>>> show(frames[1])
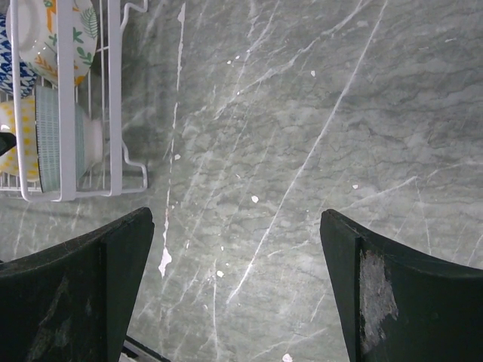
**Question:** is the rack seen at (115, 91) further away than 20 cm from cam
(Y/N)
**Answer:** Y

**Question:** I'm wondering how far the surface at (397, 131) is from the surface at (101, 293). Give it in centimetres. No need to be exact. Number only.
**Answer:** 23

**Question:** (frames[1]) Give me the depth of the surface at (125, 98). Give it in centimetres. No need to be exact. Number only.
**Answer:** 39

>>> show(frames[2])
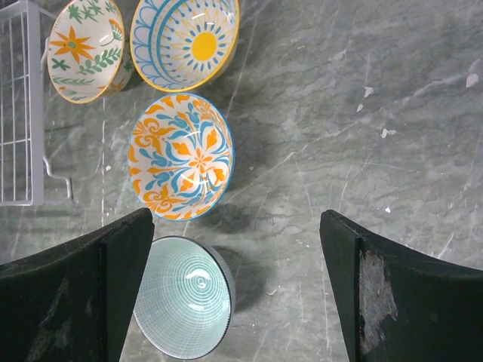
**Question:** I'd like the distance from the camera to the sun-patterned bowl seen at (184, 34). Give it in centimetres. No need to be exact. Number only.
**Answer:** 33

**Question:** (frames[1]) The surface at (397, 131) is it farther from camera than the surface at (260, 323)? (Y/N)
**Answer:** N

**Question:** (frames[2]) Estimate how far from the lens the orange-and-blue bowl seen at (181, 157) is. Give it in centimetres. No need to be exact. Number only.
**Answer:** 33

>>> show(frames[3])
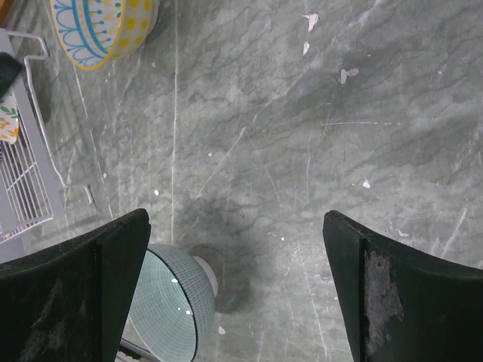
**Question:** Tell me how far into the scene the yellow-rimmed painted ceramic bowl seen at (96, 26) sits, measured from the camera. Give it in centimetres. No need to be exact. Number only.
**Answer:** 29

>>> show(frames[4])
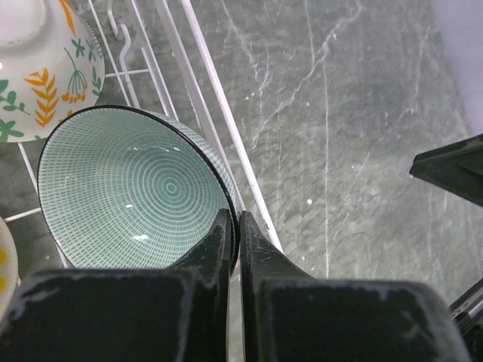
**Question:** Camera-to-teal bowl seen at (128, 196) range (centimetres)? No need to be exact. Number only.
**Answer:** 18

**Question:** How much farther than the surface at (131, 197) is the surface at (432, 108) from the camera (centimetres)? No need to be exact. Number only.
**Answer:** 36

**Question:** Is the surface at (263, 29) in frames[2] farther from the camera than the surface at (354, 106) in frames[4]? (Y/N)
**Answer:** N

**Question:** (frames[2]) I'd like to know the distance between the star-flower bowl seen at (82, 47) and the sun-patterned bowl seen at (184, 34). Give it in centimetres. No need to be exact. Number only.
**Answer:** 15

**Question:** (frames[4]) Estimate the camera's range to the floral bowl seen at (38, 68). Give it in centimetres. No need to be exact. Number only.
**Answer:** 17

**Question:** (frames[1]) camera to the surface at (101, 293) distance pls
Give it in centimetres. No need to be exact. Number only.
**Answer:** 9

